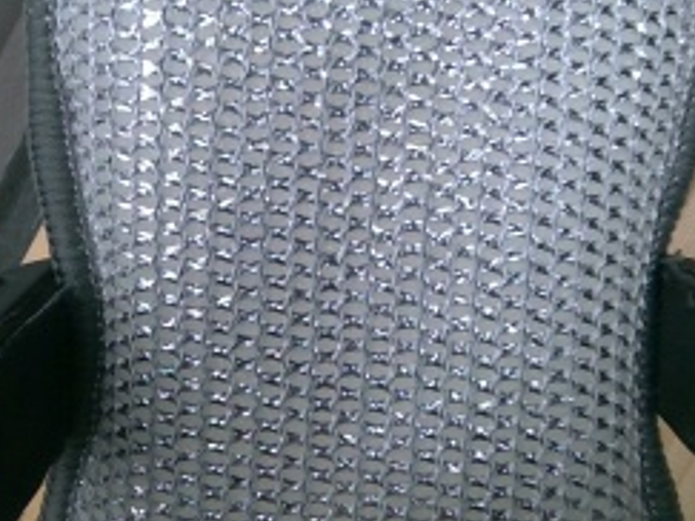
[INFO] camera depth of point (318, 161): 0.078 m.
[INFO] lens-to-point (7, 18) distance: 1.338 m.
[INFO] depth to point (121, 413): 0.081 m.
